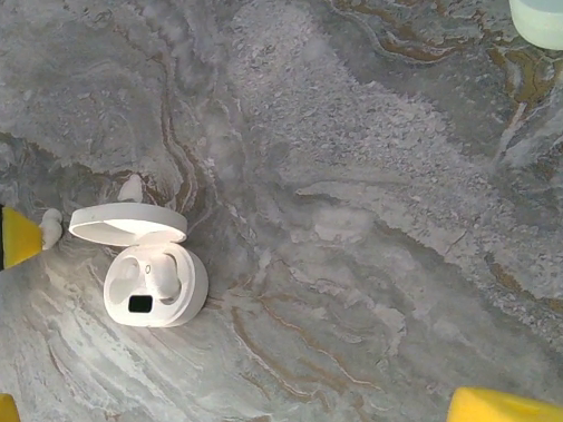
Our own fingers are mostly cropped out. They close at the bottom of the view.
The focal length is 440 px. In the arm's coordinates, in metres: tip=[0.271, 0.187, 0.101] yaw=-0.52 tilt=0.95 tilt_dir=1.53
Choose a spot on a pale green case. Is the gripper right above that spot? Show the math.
Pale green case: pixel (549, 7)
Where the gripper would land: (360, 410)
Error right in the image ≈ 0.085 m
Error up in the image ≈ 0.118 m
Image right, in the arm's axes = (cos(yaw), sin(yaw)) = (cos(-0.52), sin(-0.52)) = (0.868, -0.497)
Image up, in the arm's axes = (-sin(yaw), cos(yaw)) = (0.497, 0.868)
Move = error right × image right + error up × image up = 0.085 × (0.868, -0.497) + 0.118 × (0.497, 0.868) = (0.132, 0.060) m
Target = tip + move = (0.271, 0.187) + (0.132, 0.060) = (0.403, 0.247) m
Length of the move = √(0.132² + 0.060²) = 0.145 m
Lined up (within 0.02 m)? 0.145 ≥ 0.02, so no
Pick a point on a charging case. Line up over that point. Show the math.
Charging case: pixel (153, 284)
Where the gripper would land: (360, 410)
Error right in the image ≈ -0.079 m
Error up in the image ≈ 0.055 m
Image right, in the arm's axes = (cos(yaw), sin(yaw)) = (cos(-0.52), sin(-0.52)) = (0.868, -0.497)
Image up, in the arm's axes = (-sin(yaw), cos(yaw)) = (0.497, 0.868)
Move = error right × image right + error up × image up = -0.079 × (0.868, -0.497) + 0.055 × (0.497, 0.868) = (-0.041, 0.087) m
Target = tip + move = (0.271, 0.187) + (-0.041, 0.087) = (0.230, 0.274) m
Length of the move = √((-0.041)² + 0.087²) = 0.096 m
Already lined up (within 0.02 m)? 0.096 ≥ 0.02, so no
